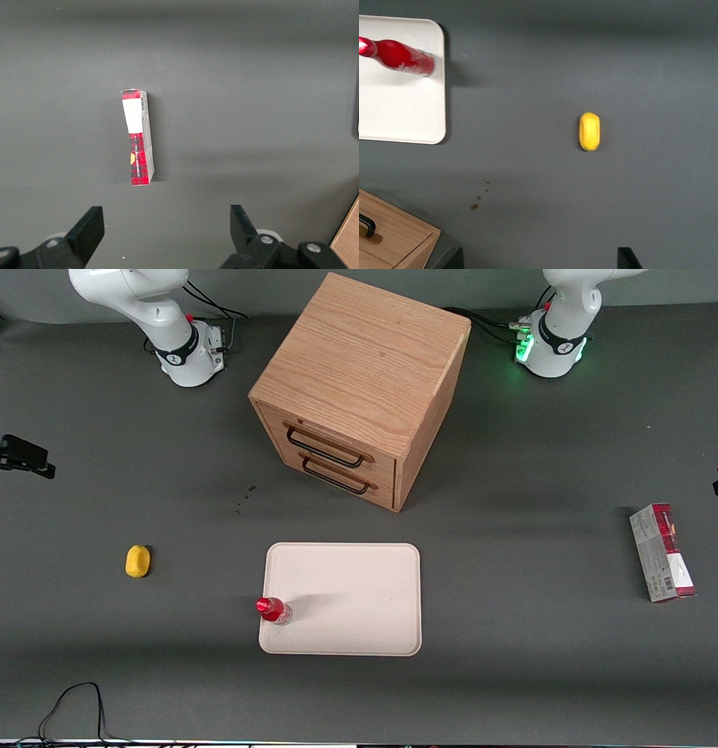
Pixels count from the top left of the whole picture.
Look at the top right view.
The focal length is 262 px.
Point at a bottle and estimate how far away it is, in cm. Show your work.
Pixel: (393, 55)
Endpoints: (387, 68), (397, 41)
Span in the image = sqrt((397 - 387)^2 + (68 - 41)^2) = 29 px
True span: about 5.1 cm
Distance from the camera = focal length * true span / span in the image = 262 * 5.1 / 29 = 46.1 cm
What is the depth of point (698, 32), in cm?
54.5
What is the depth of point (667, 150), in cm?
59.8
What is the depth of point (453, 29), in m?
0.556
